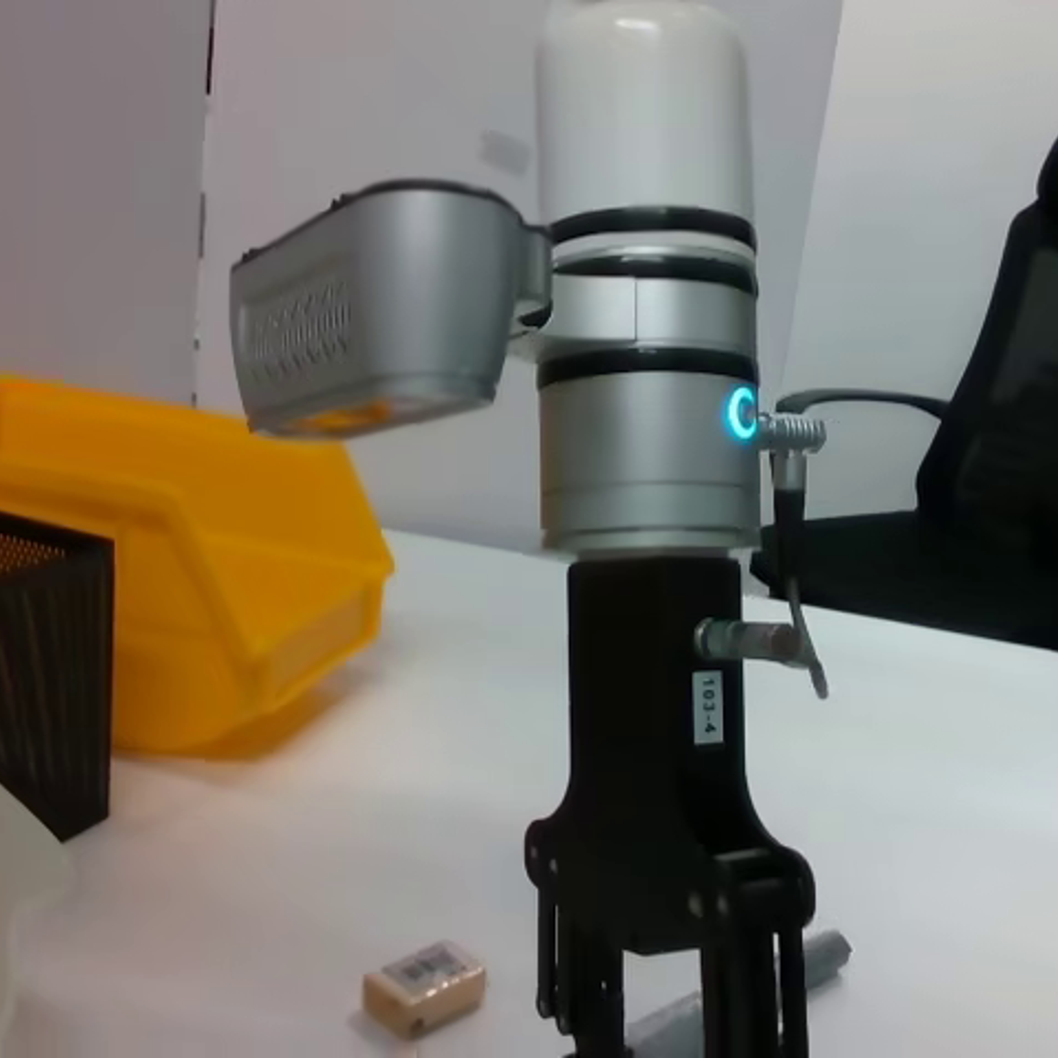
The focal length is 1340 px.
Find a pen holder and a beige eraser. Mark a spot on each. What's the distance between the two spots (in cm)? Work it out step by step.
Pen holder: pixel (18, 589), depth ≈ 43.6 cm
Beige eraser: pixel (435, 986), depth ≈ 40.9 cm
Difference in the image plane ≈ 18.2 cm
Depth difference = 43.6 - 40.9 = 2.7 cm
Straight-line distance = √(difference in the image plane² + depth difference²) = √(18.2² + 2.7²) = 18.4 cm
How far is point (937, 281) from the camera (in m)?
2.547
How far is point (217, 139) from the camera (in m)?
0.890
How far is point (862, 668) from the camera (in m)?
0.772
